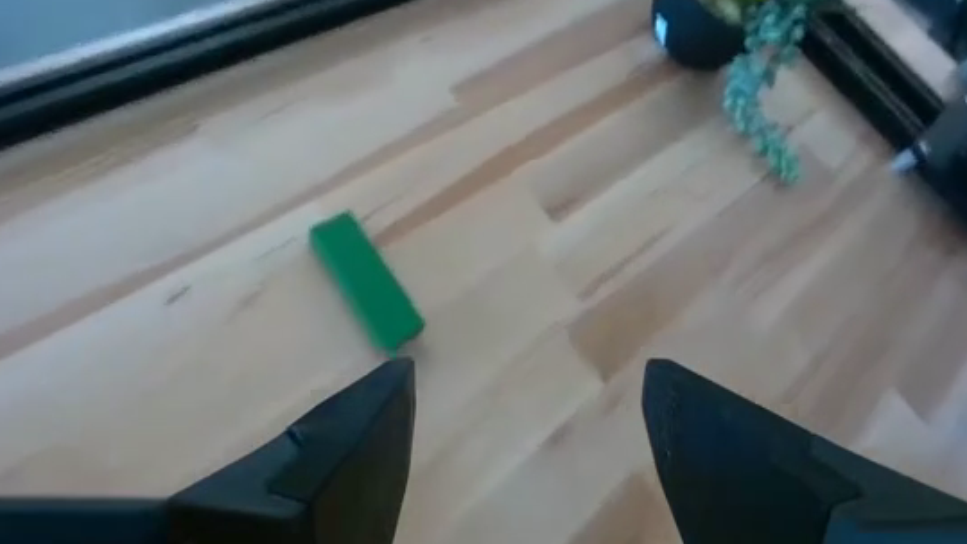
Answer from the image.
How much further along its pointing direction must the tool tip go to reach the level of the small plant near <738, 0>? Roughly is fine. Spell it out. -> thirty-five centimetres
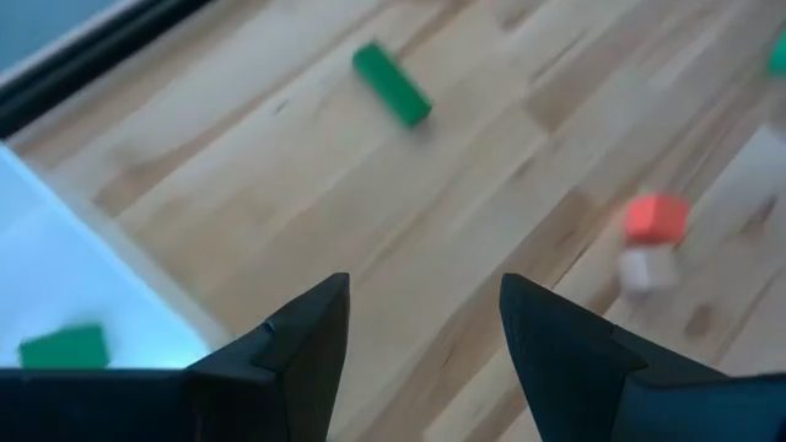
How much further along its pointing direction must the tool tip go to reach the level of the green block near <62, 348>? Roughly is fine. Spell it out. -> ten centimetres
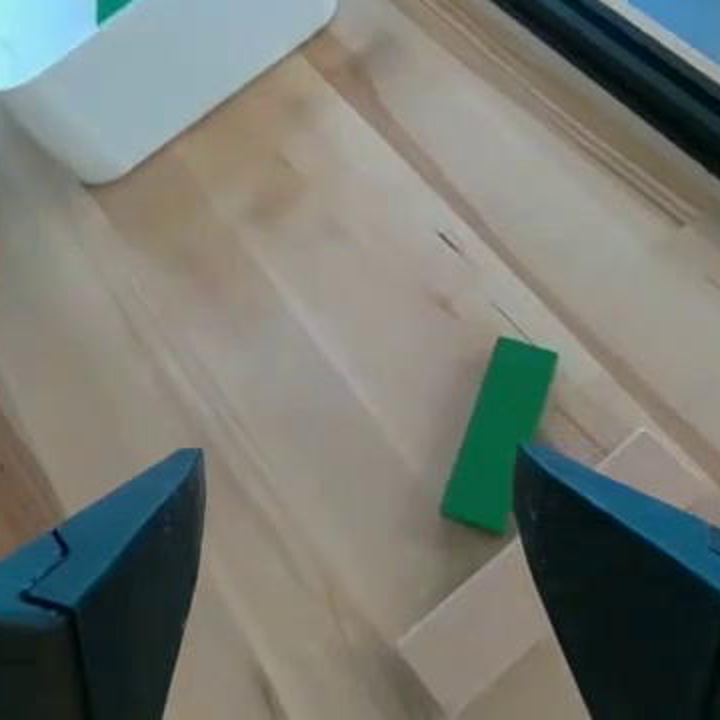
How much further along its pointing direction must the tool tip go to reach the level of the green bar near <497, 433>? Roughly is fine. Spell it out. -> thirteen centimetres
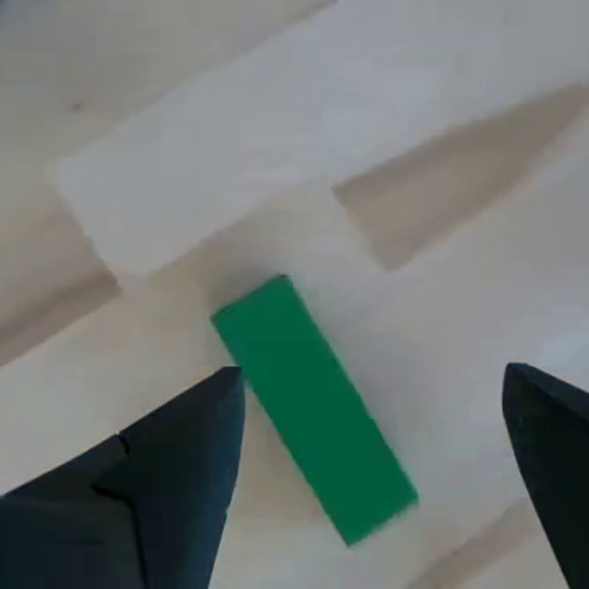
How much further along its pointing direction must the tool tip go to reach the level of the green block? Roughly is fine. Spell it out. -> three centimetres
